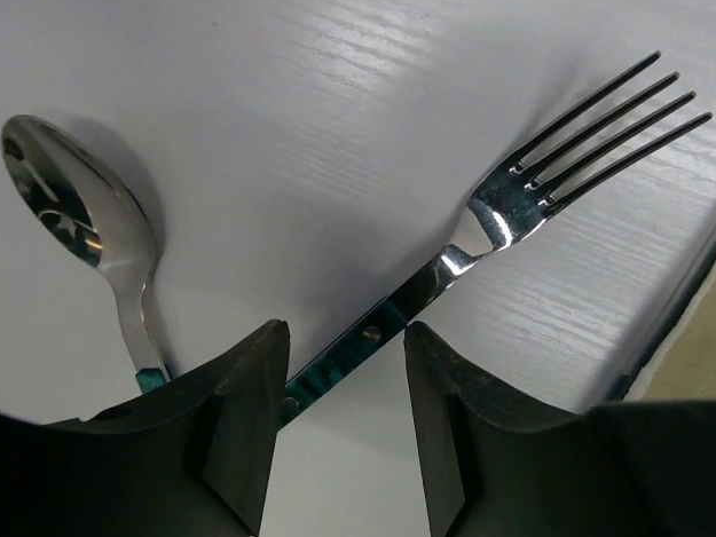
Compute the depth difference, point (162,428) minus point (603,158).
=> -7.2 cm
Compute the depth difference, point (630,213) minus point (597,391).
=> -2.2 cm
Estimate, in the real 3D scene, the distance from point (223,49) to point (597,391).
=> 17.1 cm
